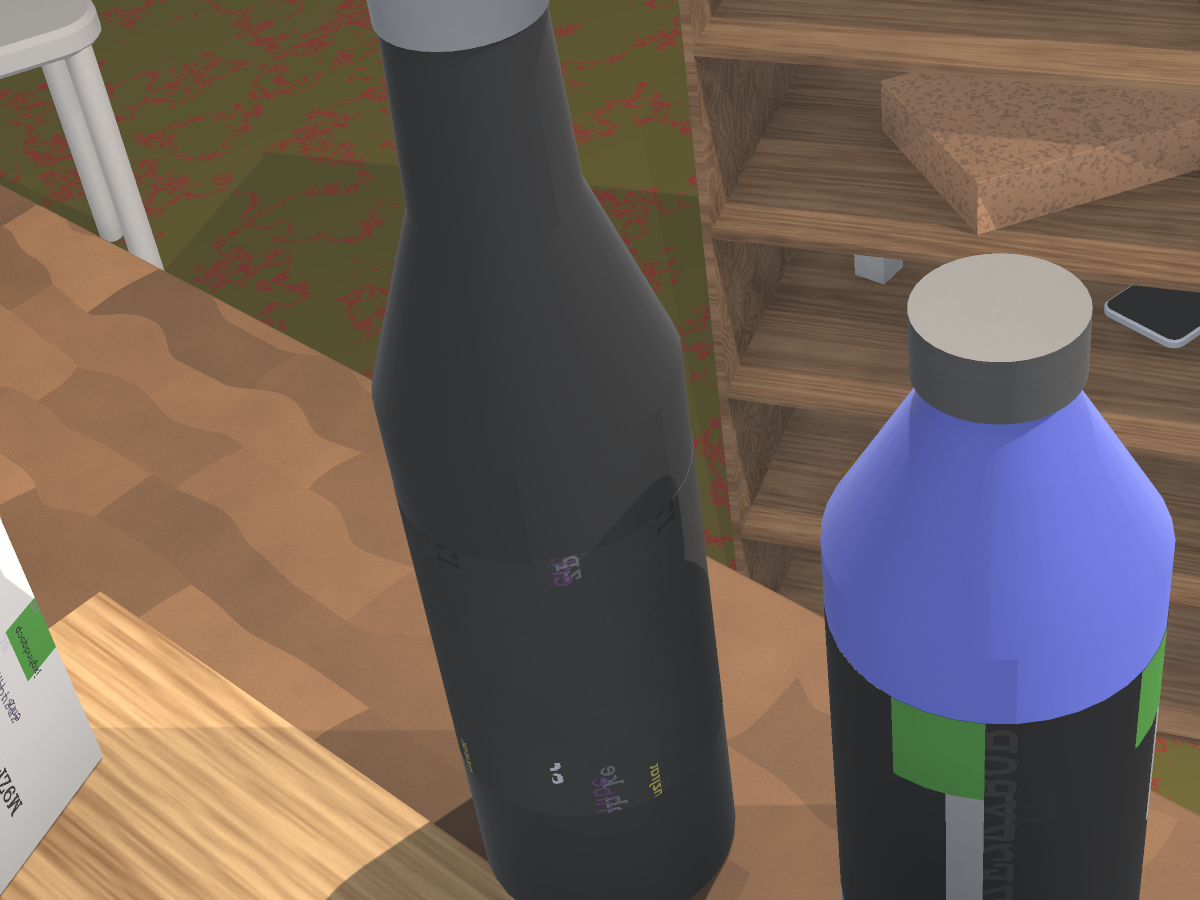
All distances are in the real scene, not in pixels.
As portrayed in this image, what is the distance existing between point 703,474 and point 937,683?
1.56 m

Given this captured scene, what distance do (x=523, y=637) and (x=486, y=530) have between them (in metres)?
0.03

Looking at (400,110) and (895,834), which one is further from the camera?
(895,834)

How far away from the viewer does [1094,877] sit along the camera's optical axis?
14.67 inches

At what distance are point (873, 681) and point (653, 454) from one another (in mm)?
58

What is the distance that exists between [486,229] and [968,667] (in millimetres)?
112

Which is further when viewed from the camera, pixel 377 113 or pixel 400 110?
pixel 377 113

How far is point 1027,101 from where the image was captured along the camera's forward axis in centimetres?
140.6

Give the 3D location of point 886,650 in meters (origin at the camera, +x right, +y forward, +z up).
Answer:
(0.050, 0.339, -0.035)

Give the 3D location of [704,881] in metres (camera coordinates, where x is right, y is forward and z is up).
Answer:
(0.024, 0.439, -0.098)

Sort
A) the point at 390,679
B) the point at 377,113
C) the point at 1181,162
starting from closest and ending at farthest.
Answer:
the point at 390,679, the point at 1181,162, the point at 377,113

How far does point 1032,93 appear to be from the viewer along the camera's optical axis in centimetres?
141.4

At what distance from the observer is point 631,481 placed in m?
0.36

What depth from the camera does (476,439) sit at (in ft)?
1.13

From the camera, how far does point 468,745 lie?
41.3 cm

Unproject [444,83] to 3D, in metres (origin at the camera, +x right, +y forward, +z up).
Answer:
(-0.025, 0.312, 0.059)

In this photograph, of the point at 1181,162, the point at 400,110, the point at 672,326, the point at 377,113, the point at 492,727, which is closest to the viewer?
the point at 400,110

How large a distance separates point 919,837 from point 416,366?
0.13 metres

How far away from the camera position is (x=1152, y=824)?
1.442 ft

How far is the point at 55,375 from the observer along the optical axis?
2.046 feet

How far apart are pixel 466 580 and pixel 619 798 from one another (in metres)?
0.07

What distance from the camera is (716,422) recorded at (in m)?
1.96

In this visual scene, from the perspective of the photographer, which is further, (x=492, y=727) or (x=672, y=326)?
(x=492, y=727)
